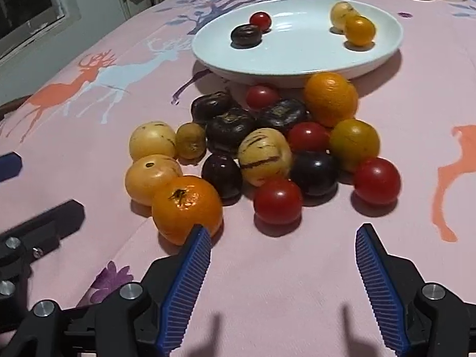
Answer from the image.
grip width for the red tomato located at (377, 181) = 0.030 metres
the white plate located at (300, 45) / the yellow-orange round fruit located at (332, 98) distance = 0.171 metres
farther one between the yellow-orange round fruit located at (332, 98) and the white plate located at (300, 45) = the white plate
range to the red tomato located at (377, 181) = 0.187 metres
